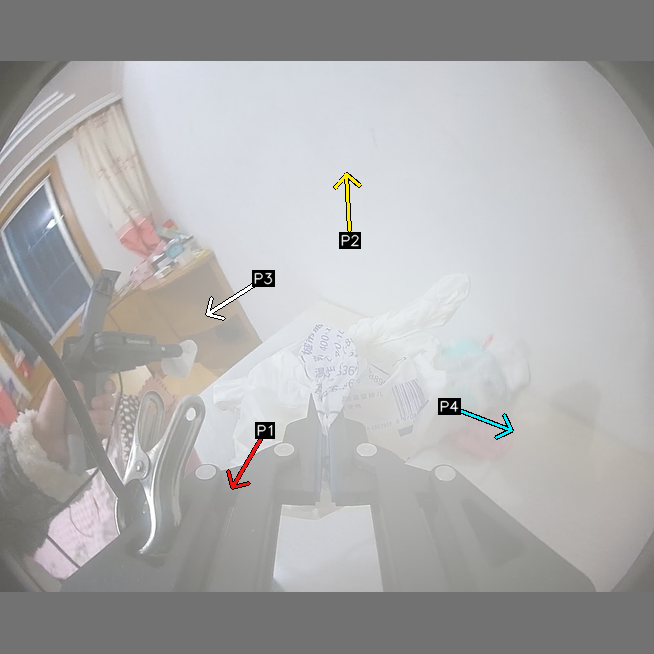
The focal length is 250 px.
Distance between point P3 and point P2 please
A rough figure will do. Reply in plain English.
The Euclidean distance from point P3 to point P2 measures 136 centimetres.
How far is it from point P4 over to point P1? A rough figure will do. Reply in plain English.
The distance from point P4 to point P1 is 36 centimetres.
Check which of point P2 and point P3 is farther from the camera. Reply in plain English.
As for point P2 and point P3, the farther away is point P3.
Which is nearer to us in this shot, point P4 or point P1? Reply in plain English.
Looking at point P4 and point P1, the camera sits closer to point P1.
